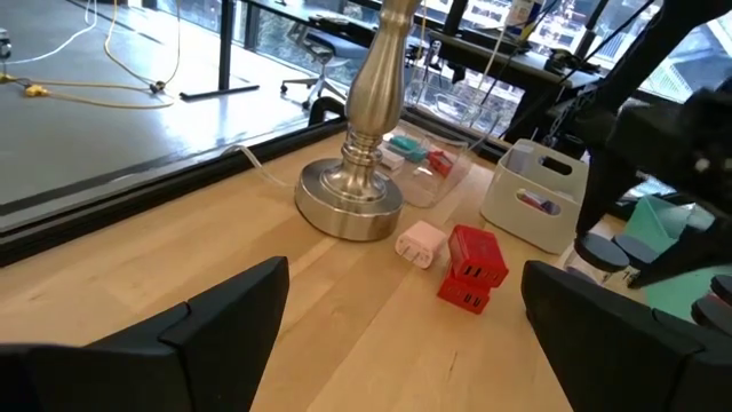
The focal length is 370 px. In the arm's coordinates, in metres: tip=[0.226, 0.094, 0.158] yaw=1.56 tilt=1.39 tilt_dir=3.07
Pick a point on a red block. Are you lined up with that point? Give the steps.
Red block: at (482, 270)
Going straight down, the gripper lands: below the picture
Offset right in the picture ≈ 0.133 m
Offset up in the picture ≈ 0.182 m
Picture right, in the arm's axes = (cos(yaw), sin(yaw)) = (cos(1.56), sin(1.56)) = (0.011, 1.000)
Picture up, in the arm's axes = (-sin(yaw), cos(yaw)) = (-1.000, 0.011)
Move = offset right × picture right + offset up × picture up = 0.133 × (0.011, 1.000) + 0.182 × (-1.000, 0.011) = (-0.181, 0.135) m
Target = tip + move = (0.226, 0.094) + (-0.181, 0.135) = (0.045, 0.229) m
Distance to move = √((-0.181)² + 0.135²) = 0.226 m
Lined up (within 0.02 m)? 0.226 ≥ 0.02, so no
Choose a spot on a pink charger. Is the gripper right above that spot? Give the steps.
Pink charger: at (420, 240)
Going straight down, the gripper lands: below the picture
Offset right in the picture ≈ 0.085 m
Offset up in the picture ≈ 0.239 m
Picture right, in the arm's axes = (cos(yaw), sin(yaw)) = (cos(1.56), sin(1.56)) = (0.011, 1.000)
Picture up, in the arm's axes = (-sin(yaw), cos(yaw)) = (-1.000, 0.011)
Move = offset right × picture right + offset up × picture up = 0.085 × (0.011, 1.000) + 0.239 × (-1.000, 0.011) = (-0.238, 0.088) m
Target = tip + move = (0.226, 0.094) + (-0.238, 0.088) = (-0.012, 0.182) m
Distance to move = √((-0.238)² + 0.088²) = 0.254 m
Lined up (within 0.02 m)? 0.254 ≥ 0.02, so no
